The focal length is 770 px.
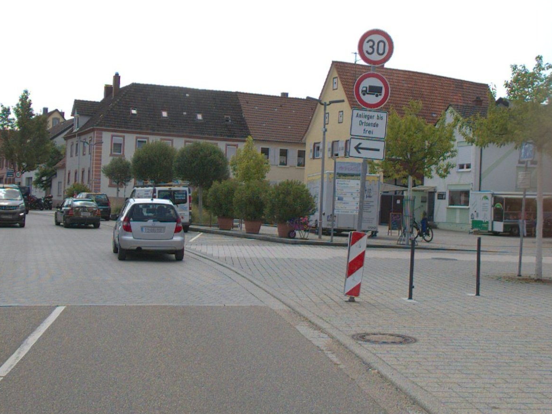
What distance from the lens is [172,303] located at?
38.1 ft

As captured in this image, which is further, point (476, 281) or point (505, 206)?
point (505, 206)

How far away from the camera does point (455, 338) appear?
8.99 metres

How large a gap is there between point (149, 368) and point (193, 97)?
69152mm

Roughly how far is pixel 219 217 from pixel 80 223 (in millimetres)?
6910

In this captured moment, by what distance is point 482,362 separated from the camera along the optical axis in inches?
302

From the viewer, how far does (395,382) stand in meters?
6.86

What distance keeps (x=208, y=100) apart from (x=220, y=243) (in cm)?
4931

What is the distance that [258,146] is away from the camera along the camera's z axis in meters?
73.7

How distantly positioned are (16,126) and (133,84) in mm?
11680

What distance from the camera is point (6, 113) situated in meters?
68.1

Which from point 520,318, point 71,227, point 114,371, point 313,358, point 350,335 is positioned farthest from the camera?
point 71,227

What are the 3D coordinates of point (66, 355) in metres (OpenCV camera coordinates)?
(-2.08, 1.40, 7.57)

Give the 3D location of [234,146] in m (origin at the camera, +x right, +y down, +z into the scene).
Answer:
(-3.93, -5.52, 72.89)

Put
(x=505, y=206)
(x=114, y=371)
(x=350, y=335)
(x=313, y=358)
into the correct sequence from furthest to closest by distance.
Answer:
(x=505, y=206), (x=350, y=335), (x=313, y=358), (x=114, y=371)

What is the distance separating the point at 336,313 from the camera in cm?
1078

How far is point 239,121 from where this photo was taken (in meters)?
74.5

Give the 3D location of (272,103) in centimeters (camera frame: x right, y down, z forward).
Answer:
(-36, -1003, 7815)

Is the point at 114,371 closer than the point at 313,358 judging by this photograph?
Yes

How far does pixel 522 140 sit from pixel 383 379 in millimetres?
11410

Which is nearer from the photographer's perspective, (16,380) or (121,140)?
(16,380)

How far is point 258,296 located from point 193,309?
6.52 ft

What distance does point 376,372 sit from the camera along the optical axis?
7.08m
